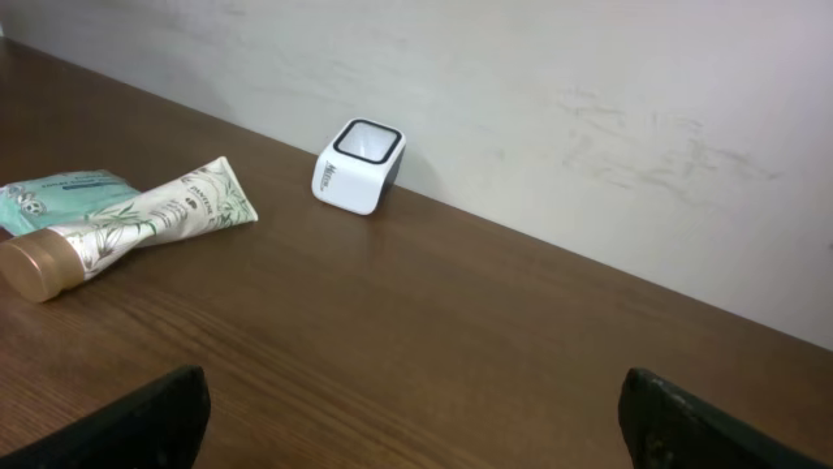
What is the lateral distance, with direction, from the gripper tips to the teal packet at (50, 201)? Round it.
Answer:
Left: 0.31 meters
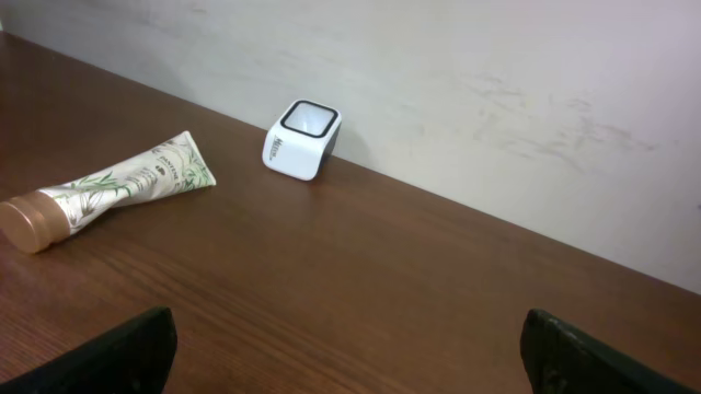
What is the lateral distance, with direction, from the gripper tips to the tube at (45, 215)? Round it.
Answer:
Left: 0.25 meters
